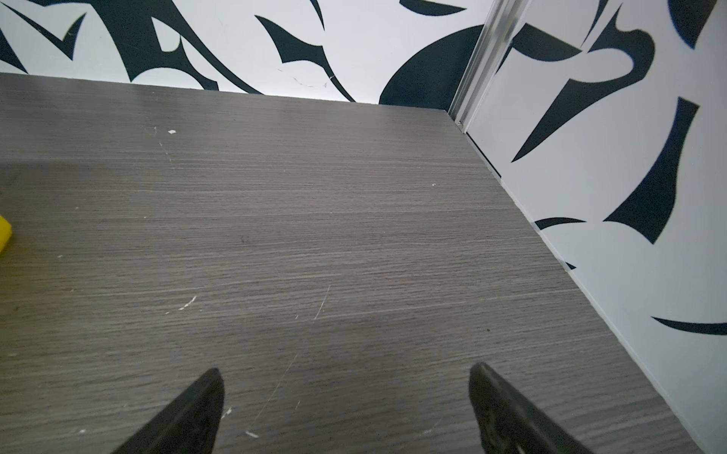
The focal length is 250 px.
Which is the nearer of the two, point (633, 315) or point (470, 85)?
point (633, 315)

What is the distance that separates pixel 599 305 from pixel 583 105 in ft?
0.695

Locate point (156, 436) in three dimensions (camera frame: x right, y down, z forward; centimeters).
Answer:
(-4.8, 4.9, 6.3)

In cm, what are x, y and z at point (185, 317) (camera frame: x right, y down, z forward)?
(-11.0, 5.7, 16.8)

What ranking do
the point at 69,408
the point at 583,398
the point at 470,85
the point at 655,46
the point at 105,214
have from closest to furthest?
the point at 69,408, the point at 583,398, the point at 105,214, the point at 655,46, the point at 470,85

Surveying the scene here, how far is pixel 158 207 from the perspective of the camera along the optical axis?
0.728ft

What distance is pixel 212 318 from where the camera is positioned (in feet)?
0.557

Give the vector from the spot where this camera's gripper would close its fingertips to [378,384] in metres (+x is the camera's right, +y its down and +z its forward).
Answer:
(0.017, 0.043, 0.066)

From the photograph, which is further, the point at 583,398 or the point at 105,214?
the point at 105,214

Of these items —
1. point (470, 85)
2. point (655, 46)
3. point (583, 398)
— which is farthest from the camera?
point (470, 85)

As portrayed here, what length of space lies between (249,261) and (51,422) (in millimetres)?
121

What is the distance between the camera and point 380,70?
42.1cm

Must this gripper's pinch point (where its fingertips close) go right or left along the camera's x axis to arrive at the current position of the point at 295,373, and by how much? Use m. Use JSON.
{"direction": "left", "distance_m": 0.035}

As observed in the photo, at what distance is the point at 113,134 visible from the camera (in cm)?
27.7

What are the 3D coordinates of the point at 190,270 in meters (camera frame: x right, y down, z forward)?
(-0.120, 0.031, 0.189)

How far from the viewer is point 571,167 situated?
30.7cm

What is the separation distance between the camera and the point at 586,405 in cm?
17.5

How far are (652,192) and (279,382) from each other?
35.5 cm

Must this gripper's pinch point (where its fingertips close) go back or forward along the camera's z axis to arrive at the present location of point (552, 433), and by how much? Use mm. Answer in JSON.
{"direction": "back", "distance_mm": 34}

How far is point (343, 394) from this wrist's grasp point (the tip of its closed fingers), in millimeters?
75

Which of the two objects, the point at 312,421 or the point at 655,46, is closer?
the point at 312,421

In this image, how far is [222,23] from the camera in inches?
13.89

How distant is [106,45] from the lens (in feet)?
1.149

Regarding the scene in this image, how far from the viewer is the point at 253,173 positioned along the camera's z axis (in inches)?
10.65

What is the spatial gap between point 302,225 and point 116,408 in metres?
0.156

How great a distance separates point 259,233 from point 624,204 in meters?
0.359

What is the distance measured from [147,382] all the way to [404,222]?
0.221m
